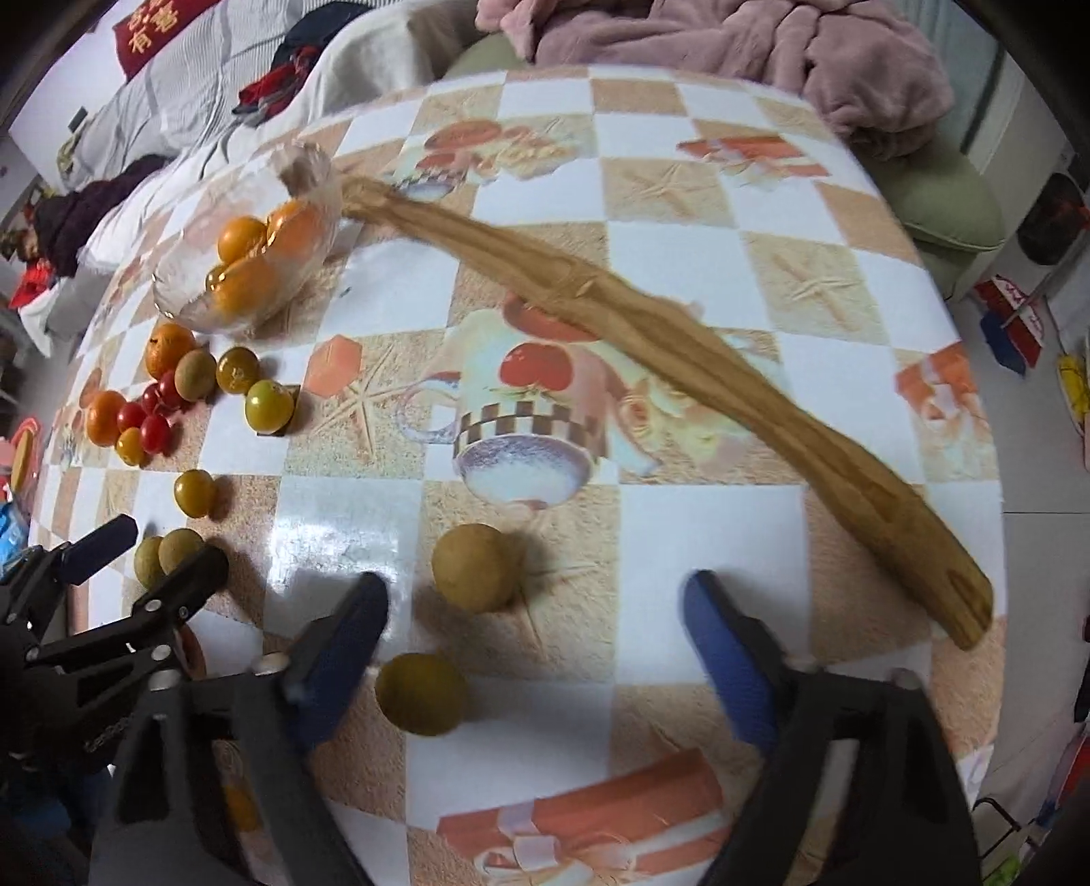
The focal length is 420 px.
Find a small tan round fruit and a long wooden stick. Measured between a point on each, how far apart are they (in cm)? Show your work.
Small tan round fruit: at (475, 567), depth ≈ 11.1 cm
Long wooden stick: at (872, 503), depth ≈ 10.8 cm
Gap across the image ≈ 13.2 cm
Depth gap = 11.1 − 10.8 = 0.3 cm
Total distance = √(gap across the image² + depth gap²) = √(13.2² + 0.3²) = 13.2 cm
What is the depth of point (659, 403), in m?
0.14
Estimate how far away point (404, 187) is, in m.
0.20
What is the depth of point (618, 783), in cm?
10.2
